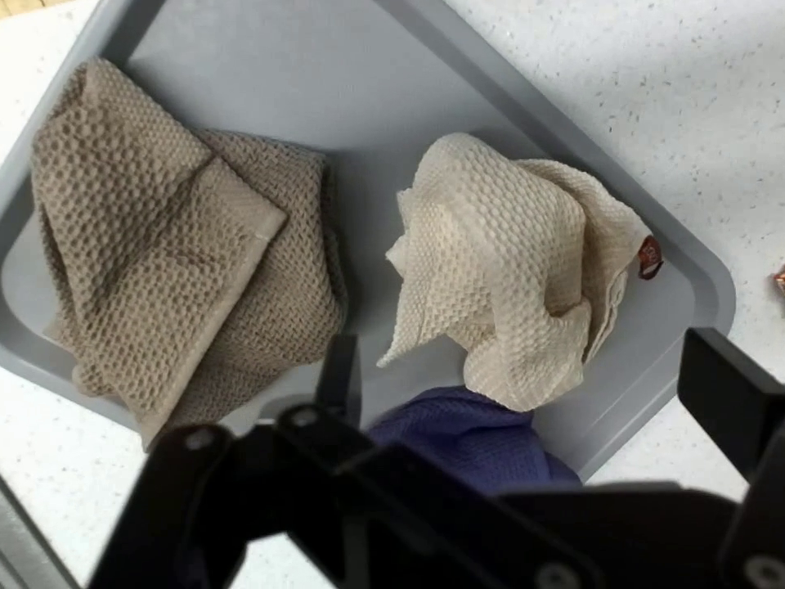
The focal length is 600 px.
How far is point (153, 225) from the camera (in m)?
0.29
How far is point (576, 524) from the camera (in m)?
0.09
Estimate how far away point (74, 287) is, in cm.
28.0
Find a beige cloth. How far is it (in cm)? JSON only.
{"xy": [509, 269], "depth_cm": 27.6}
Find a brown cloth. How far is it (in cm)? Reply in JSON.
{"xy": [181, 269], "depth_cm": 29.2}
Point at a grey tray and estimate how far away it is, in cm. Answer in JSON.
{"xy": [320, 74], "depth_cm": 31.5}
